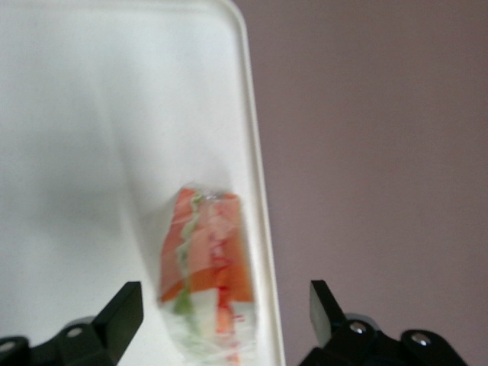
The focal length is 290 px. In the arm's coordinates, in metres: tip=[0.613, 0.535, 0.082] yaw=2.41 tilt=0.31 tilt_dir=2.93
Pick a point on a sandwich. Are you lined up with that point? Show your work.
Sandwich: pixel (206, 268)
Where the gripper would land: (218, 269)
Error right in the picture ≈ -0.008 m
Error up in the picture ≈ 0.001 m
Picture right, in the arm's axes = (cos(yaw), sin(yaw)) = (cos(2.41), sin(2.41)) = (-0.744, 0.668)
Picture up, in the arm's axes = (-sin(yaw), cos(yaw)) = (-0.668, -0.744)
Move = error right × picture right + error up × picture up = -0.008 × (-0.744, 0.668) + 0.001 × (-0.668, -0.744) = (0.005, -0.006) m
Target = tip + move = (0.613, 0.535) + (0.005, -0.006) = (0.618, 0.529) m
Distance to move = √(0.005² + (-0.006)²) = 0.008 m
Lined up (within 0.02 m)? 0.008 < 0.02, so yes
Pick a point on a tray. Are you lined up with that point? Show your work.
Tray: pixel (91, 152)
Where the gripper would land: (218, 269)
Error right in the picture ≈ -0.085 m
Error up in the picture ≈ 0.080 m
Picture right, in the arm's axes = (cos(yaw), sin(yaw)) = (cos(2.41), sin(2.41)) = (-0.744, 0.668)
Picture up, in the arm's axes = (-sin(yaw), cos(yaw)) = (-0.668, -0.744)
Move = error right × picture right + error up × picture up = -0.085 × (-0.744, 0.668) + 0.080 × (-0.668, -0.744) = (0.010, -0.116) m
Target = tip + move = (0.613, 0.535) + (0.010, -0.116) = (0.623, 0.419) m
Distance to move = √(0.010² + (-0.116)²) = 0.116 m
Lined up (within 0.02 m)? 0.116 ≥ 0.02, so no
